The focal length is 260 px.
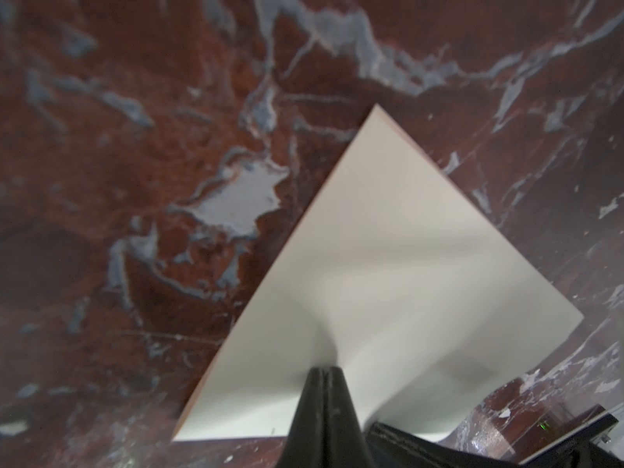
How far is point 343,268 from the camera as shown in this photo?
0.254 ft

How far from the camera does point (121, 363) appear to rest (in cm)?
7.0

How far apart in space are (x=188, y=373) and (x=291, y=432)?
34 mm

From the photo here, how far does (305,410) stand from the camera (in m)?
0.073

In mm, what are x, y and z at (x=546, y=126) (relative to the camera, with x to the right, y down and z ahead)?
(74, -32, 78)

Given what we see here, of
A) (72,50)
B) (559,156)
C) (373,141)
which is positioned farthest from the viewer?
(559,156)

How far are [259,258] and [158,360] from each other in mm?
38

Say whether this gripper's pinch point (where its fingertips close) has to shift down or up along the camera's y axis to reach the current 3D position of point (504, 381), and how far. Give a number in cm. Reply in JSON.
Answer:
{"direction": "down", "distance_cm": 3.8}

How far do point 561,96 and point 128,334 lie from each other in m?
0.135

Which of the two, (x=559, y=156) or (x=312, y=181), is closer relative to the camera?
(x=312, y=181)

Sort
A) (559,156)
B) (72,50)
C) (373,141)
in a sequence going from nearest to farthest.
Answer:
(72,50) < (373,141) < (559,156)

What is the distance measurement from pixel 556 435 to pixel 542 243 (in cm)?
34.7

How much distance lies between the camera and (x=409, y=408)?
13.2cm

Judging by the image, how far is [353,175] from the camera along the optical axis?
0.215 ft

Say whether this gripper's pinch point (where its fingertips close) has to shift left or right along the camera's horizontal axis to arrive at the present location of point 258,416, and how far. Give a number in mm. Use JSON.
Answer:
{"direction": "left", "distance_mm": 24}

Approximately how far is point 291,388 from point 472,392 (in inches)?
4.79

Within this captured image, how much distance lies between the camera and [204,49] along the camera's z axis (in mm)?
47

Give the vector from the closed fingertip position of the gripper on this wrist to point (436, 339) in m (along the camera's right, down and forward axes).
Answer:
(0.049, -0.008, 0.015)

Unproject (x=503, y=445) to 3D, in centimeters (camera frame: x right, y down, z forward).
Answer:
(17.5, 18.0, 22.9)

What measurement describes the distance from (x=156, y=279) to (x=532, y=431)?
353 millimetres

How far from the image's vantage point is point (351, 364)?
0.327ft

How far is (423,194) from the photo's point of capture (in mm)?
74

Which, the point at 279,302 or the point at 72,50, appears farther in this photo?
the point at 279,302

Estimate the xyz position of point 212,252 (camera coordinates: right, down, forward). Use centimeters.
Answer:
(-2.3, 0.4, 6.4)

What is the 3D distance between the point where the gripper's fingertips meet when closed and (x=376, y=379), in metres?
0.028

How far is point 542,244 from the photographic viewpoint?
0.106 metres
